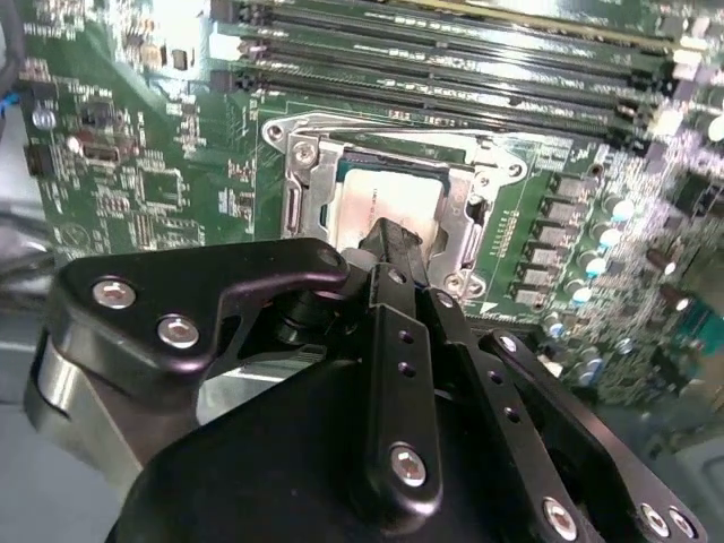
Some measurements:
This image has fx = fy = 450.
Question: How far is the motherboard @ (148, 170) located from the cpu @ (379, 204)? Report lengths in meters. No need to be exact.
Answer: 0.10 meters or so.

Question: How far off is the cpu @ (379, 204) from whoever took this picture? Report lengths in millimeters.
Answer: Somewhere near 178 millimeters.

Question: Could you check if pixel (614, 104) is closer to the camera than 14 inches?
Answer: yes

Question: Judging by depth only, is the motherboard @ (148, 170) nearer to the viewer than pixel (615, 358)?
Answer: yes

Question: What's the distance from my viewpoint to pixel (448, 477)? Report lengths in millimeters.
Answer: I'd estimate 73 millimeters.

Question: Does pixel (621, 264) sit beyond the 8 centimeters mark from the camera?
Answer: yes

